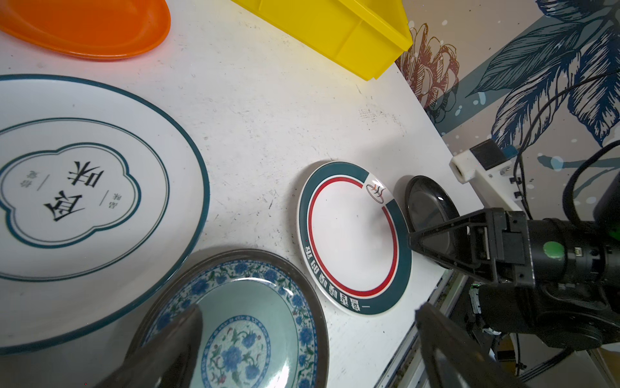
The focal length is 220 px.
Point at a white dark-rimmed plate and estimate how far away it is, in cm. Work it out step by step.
Location: (104, 182)
Edge pixels: (104, 84), (104, 325)
Apparent span = 325 - 84 = 241 px
Physical span: about 17.5 cm
Depth = focal length * physical span / apparent span = 220 * 17.5 / 241 = 16.0 cm
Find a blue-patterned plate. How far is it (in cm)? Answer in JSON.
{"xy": [263, 342], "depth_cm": 18.6}
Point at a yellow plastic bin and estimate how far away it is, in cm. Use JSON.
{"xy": [358, 31], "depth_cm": 36.4}
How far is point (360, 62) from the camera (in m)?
0.414
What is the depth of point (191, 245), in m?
0.173
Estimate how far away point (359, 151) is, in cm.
35.9
